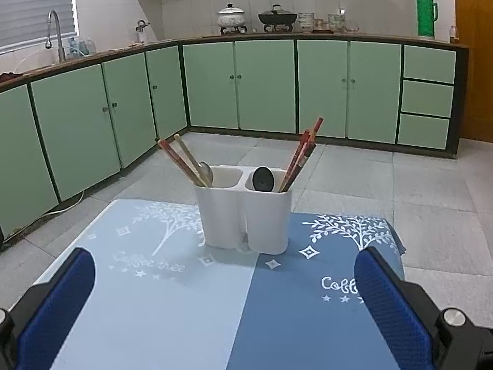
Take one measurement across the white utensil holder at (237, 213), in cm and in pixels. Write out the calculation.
True span ≈ 14.3 cm
Edge pixels: (197, 204), (289, 213)
Apparent span = √((289 − 197)² + (213 − 204)²) = 92 px
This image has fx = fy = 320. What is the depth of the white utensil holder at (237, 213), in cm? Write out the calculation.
Distance from the camera = focal length × true span ÷ apparent span = 320 × 14.3 ÷ 92 = 49.7 cm
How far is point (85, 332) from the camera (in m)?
0.363
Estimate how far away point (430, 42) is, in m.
1.593
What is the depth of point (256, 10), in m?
2.552
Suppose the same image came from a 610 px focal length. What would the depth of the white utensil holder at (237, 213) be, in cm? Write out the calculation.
Distance from the camera = focal length × true span ÷ apparent span = 610 × 14.3 ÷ 92 = 94.8 cm
